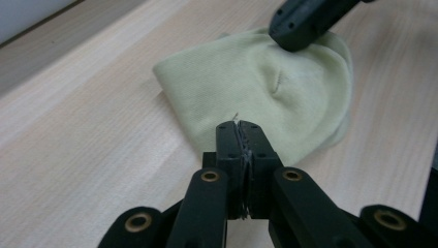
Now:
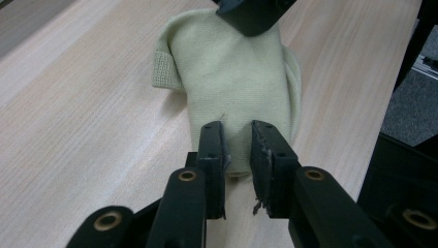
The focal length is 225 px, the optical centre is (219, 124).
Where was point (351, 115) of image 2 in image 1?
[408, 122]
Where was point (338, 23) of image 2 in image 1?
[388, 38]
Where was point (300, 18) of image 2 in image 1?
[351, 30]
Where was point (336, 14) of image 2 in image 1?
[385, 31]
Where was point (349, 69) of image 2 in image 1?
[402, 80]
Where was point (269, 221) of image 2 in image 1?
hidden
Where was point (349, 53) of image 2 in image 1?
[401, 65]
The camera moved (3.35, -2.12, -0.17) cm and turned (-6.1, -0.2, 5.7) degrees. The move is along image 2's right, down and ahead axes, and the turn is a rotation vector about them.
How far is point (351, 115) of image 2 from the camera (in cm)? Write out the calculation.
Same point in image 1: (408, 122)
Lens distortion: small
With the camera's turn undone = (408, 122) rotated by (6.1, 0.2, -5.7) degrees = (409, 79)
Shift in x = 409 - 351 = 58 px
Pixels from centre = 409 - 219 = 190 px
Depth = (focal length * move right - pixels from centre * move ahead) / shift = (225 * 3.35 - 190 * (-0.17)) / 58 = (753.75 - (-32.3)) / 58 = 786.05 / 58 = 13.6 cm
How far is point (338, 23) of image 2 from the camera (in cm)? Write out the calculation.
Same point in image 1: (388, 38)
Lens distortion: small
With the camera's turn undone = (388, 38) rotated by (6.1, 0.2, -5.7) degrees = (387, -9)
Shift in x = 387 - 338 = 49 px
Pixels from centre = 387 - 219 = 168 px
Depth = (focal length * move right - pixels from centre * move ahead) / shift = (225 * 3.35 - 168 * (-0.17)) / 49 = (753.75 - (-28.56)) / 49 = 782.31 / 49 = 16.0 cm
